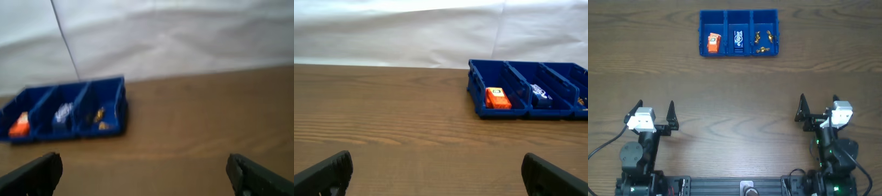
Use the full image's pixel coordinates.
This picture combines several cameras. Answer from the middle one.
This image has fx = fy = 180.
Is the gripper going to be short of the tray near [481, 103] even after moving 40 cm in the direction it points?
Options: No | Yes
No
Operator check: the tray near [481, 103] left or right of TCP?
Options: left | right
right
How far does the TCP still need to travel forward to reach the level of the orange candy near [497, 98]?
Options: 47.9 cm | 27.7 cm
27.7 cm
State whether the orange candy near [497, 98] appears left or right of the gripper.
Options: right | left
right
